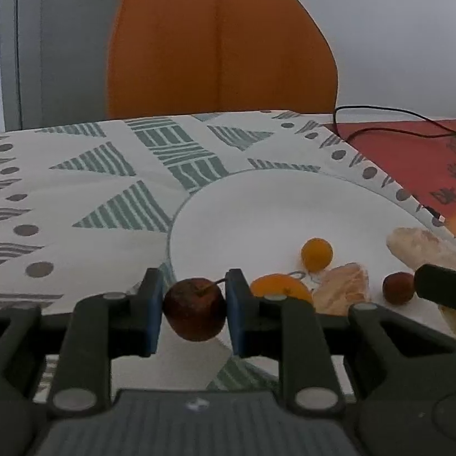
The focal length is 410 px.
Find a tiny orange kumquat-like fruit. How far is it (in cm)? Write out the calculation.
Position in the image: (316, 253)
Endpoints: (316, 237), (316, 273)
Span in the image = 273 - 237 = 36 px
Real span ≈ 2.6 cm
Depth = focal length * real span / span in the image = 410 * 2.6 / 36 = 29.6 cm
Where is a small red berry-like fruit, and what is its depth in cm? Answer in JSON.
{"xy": [399, 286], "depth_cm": 25.4}
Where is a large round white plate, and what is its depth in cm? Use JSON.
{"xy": [256, 205], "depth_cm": 31.6}
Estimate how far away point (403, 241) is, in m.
0.213
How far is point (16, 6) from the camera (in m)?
1.331
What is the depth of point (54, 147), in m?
0.398
